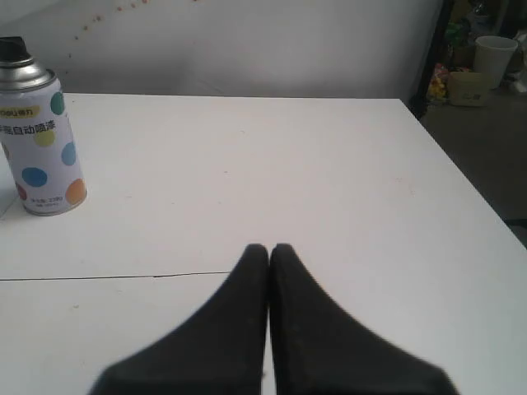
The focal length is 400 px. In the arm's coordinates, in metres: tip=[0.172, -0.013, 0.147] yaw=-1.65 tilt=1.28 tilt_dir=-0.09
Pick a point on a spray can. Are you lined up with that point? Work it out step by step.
Spray can: at (39, 140)
Where the gripper would land if it went straight down: below the picture
Gap right in the picture ~ -0.191 m
Gap up in the picture ~ 0.236 m
Picture right, in the arm's axes = (cos(yaw), sin(yaw)) = (cos(-1.65), sin(-1.65)) = (-0.079, -0.997)
Picture up, in the arm's axes = (-sin(yaw), cos(yaw)) = (0.997, -0.079)
Move = gap right * picture right + gap up * picture up = -0.191 * (-0.079, -0.997) + 0.236 * (0.997, -0.079) = (0.250, 0.172) m
New position = tip + move = (0.172, -0.013) + (0.250, 0.172) = (0.422, 0.159) m
Length of the move = sqrt(0.250**2 + 0.172**2) = 0.303 m
Lined up (within 0.02 m)? 0.303 >= 0.02, so no
